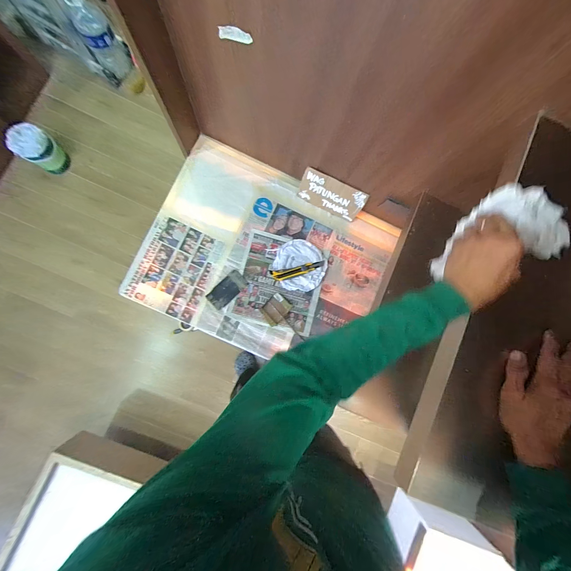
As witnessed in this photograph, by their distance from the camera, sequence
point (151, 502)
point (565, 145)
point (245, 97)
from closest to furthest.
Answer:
point (151, 502) → point (565, 145) → point (245, 97)

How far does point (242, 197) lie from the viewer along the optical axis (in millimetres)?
920

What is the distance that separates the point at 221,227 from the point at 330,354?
69.2cm

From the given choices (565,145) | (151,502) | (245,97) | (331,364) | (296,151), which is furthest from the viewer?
(296,151)

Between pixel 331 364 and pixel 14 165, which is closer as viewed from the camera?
pixel 331 364

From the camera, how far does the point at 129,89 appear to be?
164.8 centimetres

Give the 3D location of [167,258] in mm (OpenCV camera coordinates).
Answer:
(-441, -103, 944)

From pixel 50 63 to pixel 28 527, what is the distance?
9.114ft

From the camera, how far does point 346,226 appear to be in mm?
943

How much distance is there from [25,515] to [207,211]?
6.249 feet

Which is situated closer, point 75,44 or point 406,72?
point 406,72

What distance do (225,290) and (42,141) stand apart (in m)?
1.838

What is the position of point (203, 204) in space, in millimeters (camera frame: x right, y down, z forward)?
(-296, -290, 906)

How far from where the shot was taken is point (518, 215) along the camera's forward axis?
0.376 meters

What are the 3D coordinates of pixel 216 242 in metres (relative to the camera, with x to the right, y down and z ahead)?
(-0.250, -0.155, 0.912)

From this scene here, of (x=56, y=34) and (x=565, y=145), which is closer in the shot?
(x=565, y=145)

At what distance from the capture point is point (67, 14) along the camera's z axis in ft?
4.344

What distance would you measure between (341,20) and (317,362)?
57.2 centimetres

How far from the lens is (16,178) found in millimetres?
1773

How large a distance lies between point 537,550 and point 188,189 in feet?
3.614

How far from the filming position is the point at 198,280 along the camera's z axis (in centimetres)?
92.0

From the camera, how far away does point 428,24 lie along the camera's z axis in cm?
38.7

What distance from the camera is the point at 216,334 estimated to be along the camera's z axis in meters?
0.930
